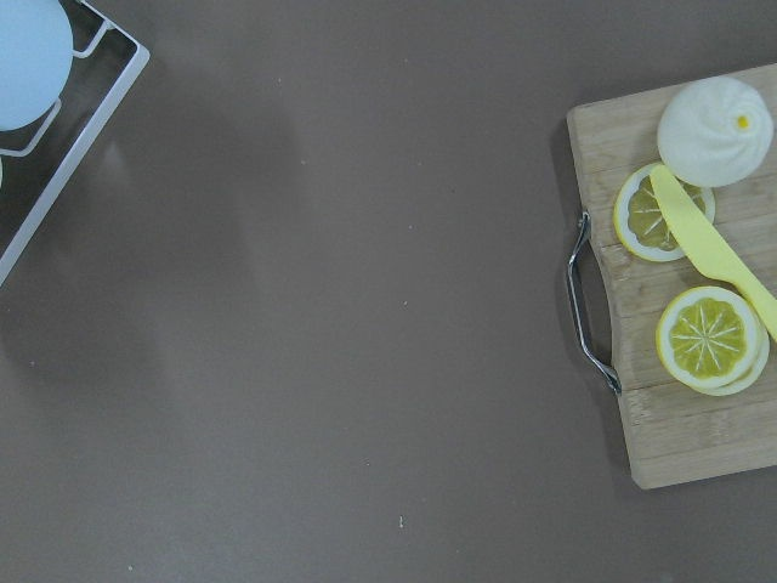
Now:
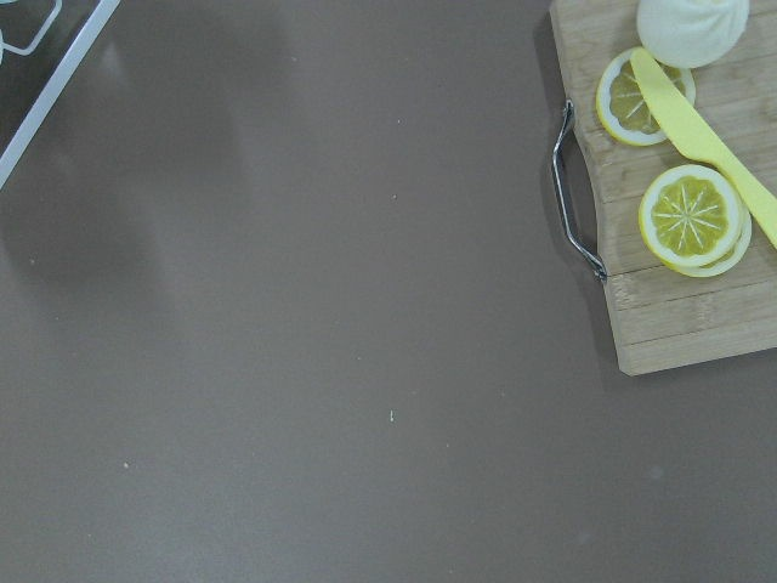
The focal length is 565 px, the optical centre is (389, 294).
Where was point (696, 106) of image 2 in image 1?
[715, 222]
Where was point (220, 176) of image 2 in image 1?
[226, 280]
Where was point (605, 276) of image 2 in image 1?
[619, 390]
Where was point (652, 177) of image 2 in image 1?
[670, 295]
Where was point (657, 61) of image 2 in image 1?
[677, 178]
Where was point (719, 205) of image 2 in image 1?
[737, 327]
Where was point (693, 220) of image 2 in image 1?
[711, 342]
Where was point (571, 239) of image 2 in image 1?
[585, 352]
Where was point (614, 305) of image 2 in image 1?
[629, 420]
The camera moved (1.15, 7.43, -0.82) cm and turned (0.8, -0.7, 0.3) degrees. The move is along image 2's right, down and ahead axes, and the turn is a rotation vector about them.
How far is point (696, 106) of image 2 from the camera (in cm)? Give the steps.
Match in image 1: (715, 222)
Lens distortion: small
With the camera's turn undone = (715, 222) rotated by (-0.8, 0.7, -0.3) degrees = (723, 228)
Parallax in y = 228 − 106 = 122 px
Pixels from centre = 228 − 294 = -66 px
Depth = (focal length × move down − pixels from centre × move ahead) ÷ parallax = (565 × 7.43 − (-66) × (-0.82)) ÷ 122 = (4197.95 − 54.12) ÷ 122 = 4143.83 ÷ 122 = 34.0 cm
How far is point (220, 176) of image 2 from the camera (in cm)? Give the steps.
Match in image 1: (226, 280)
Lens distortion: small
With the camera's turn undone = (226, 280) rotated by (-0.8, 0.7, -0.3) degrees = (233, 289)
Parallax in y = 289 − 176 = 113 px
Pixels from centre = 289 − 294 = -5 px
Depth = (focal length × move down − pixels from centre × move ahead) ÷ parallax = (565 × 7.43 − (-5) × (-0.82)) ÷ 113 = (4197.95 − 4.1) ÷ 113 = 4193.85 ÷ 113 = 37.1 cm
